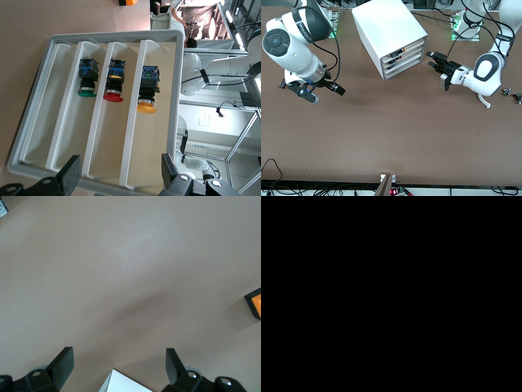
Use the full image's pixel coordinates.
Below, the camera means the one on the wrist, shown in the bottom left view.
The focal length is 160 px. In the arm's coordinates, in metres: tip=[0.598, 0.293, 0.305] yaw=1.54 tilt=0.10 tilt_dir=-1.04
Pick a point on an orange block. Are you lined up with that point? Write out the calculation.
Orange block: pixel (255, 303)
Where the gripper would land: (135, 297)
Gap right in the picture ~ 0.320 m
Gap up in the picture ~ -0.009 m
Picture right, in the arm's axes = (cos(yaw), sin(yaw)) = (cos(1.54), sin(1.54)) = (0.031, 1.000)
Picture up, in the arm's axes = (-sin(yaw), cos(yaw)) = (-1.000, 0.031)
Move = gap right * picture right + gap up * picture up = 0.320 * (0.031, 1.000) + (-0.009) * (-1.000, 0.031) = (0.019, 0.320) m
Target = tip + move = (0.598, 0.293) + (0.019, 0.320) = (0.617, 0.613) m
Distance to move = sqrt(0.019**2 + 0.320**2) = 0.321 m
Lined up (within 0.02 m)? 0.321 >= 0.02, so no
